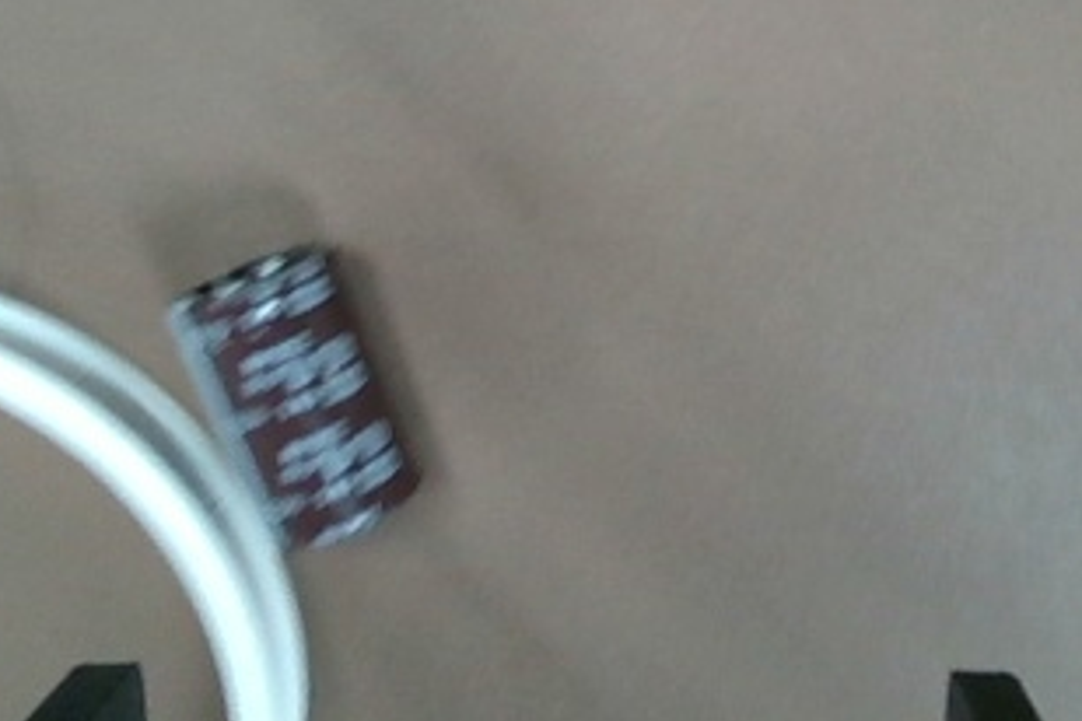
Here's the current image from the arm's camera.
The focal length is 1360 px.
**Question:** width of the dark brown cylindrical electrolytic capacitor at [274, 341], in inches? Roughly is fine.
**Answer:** 1 in

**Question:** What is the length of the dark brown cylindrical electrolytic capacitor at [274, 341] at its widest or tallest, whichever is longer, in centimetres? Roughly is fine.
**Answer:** 5 cm

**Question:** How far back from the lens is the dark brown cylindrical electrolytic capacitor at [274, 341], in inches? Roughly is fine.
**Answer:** 9 in

